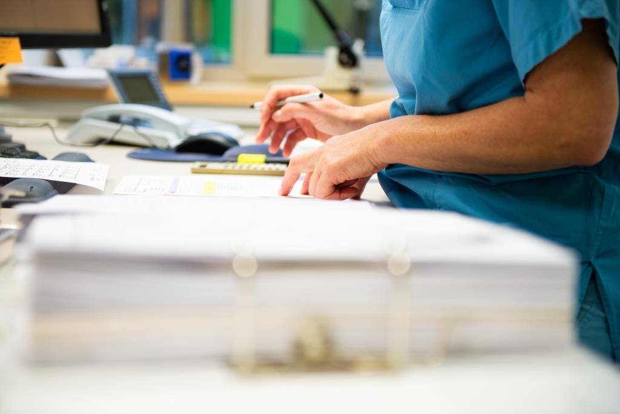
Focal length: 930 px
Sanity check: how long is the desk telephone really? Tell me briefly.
around 22.8 centimetres
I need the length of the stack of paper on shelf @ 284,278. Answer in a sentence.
It's about 35.1 centimetres long.
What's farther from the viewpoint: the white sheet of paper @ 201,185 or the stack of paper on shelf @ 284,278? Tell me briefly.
Probably the white sheet of paper.
